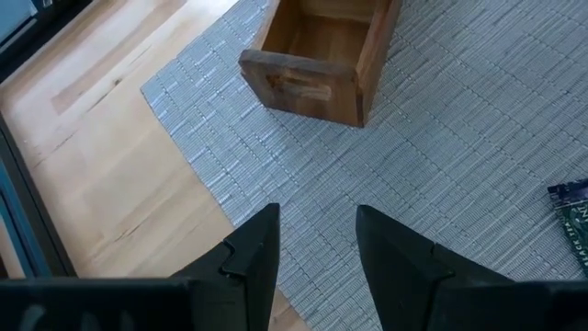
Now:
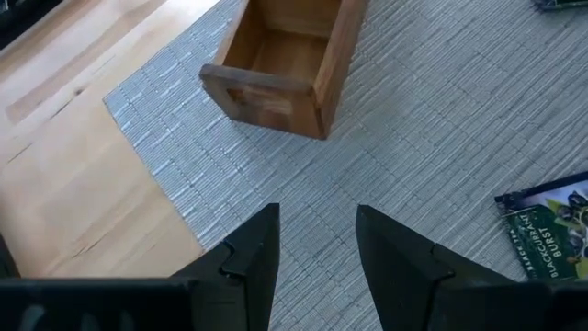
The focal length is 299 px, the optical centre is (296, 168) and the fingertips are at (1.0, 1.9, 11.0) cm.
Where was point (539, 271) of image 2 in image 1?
out of view
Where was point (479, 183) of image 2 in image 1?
[529, 173]
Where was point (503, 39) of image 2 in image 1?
[559, 18]
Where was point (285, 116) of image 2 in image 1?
[323, 103]
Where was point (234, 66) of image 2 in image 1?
[274, 51]
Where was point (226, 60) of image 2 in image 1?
[264, 45]
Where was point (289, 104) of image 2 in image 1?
[329, 90]
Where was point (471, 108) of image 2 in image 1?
[521, 94]
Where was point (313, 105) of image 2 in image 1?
[355, 91]
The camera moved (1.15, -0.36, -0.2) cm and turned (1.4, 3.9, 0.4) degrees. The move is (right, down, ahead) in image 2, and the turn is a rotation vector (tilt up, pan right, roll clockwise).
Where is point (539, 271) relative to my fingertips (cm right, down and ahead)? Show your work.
Same point in image 1: out of view, so can't triangulate
Depth by eye ≈ 17.2 cm
Right of the camera ≈ 14.2 cm
Down from the camera ≈ 6.0 cm
Offset = (right, down, depth) - fingertips = (14.2, 6.0, 17.2) - (1.0, 1.9, 11.0) = (13.2, 4.1, 6.2) cm
Is that point where the fingertips would close? no
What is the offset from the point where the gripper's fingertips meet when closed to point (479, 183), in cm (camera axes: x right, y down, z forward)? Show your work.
Same point in image 1: (529, 173)
Lens distortion: small, but there's too little parallax to triangulate reliably
Depth by eye ≈ 19.3 cm
Right of the camera = (x - centre x) · depth / focal length = (479 - 296) · 19.3 / 299 = 11.8 cm
Down from the camera = (y - centre y) · depth / focal length = (183 - 168) · 19.3 / 299 = 1.0 cm
Offset = (right, down, depth) - fingertips = (11.8, 1.0, 19.3) - (1.0, 1.9, 11.0) = (10.8, -0.9, 8.3) cm
Is that point where the fingertips would close? no
